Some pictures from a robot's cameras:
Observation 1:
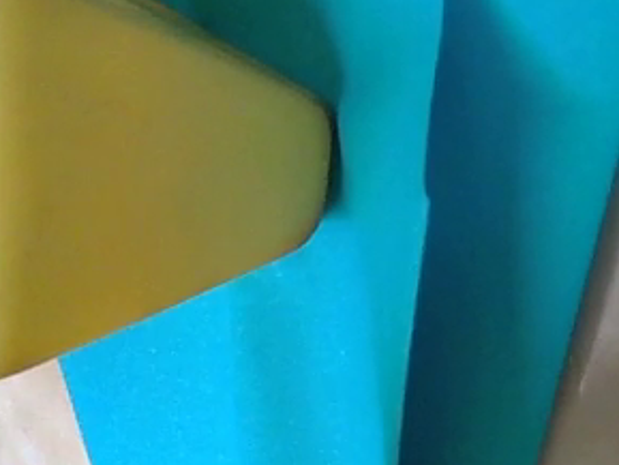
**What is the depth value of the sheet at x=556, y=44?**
2.7 inches

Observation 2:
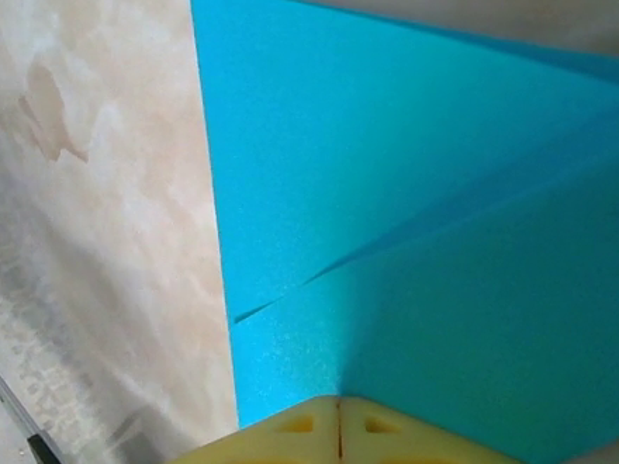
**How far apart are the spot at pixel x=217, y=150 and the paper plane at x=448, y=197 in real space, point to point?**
1.8 inches

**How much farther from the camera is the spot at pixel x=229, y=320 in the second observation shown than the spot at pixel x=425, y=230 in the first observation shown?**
1.3 inches

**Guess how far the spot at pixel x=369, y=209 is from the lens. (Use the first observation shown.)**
3.4 inches

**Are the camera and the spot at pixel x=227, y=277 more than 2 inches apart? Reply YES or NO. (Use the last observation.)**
YES

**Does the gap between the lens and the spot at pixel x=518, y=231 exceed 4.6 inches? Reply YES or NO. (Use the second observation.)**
NO

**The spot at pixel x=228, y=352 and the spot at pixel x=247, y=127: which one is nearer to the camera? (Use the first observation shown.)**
the spot at pixel x=247, y=127

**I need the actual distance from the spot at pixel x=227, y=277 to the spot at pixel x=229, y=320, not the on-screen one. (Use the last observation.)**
0.4 inches

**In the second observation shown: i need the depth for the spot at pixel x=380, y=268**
2.9 inches

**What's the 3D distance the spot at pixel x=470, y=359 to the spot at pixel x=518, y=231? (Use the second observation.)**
0.8 inches

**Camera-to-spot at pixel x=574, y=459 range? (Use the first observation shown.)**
3.0 inches

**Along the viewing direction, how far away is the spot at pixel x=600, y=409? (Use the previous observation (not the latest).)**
2.9 inches

